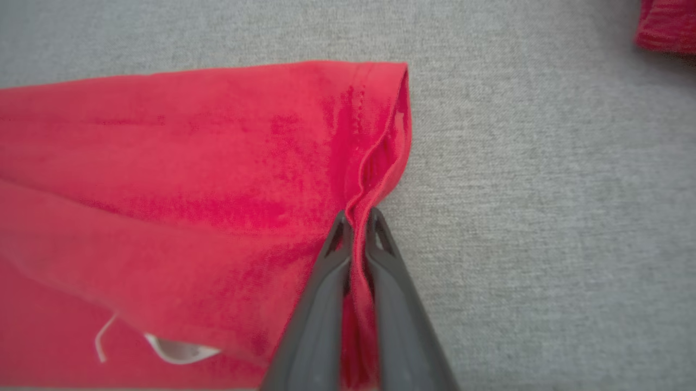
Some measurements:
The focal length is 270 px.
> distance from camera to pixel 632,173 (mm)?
99 mm
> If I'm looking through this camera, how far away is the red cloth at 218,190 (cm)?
10.2 cm
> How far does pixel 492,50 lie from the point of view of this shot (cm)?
12.0 cm
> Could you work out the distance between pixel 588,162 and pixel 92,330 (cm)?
19.9 cm
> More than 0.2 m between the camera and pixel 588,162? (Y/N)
N
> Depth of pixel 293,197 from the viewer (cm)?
10.0 cm
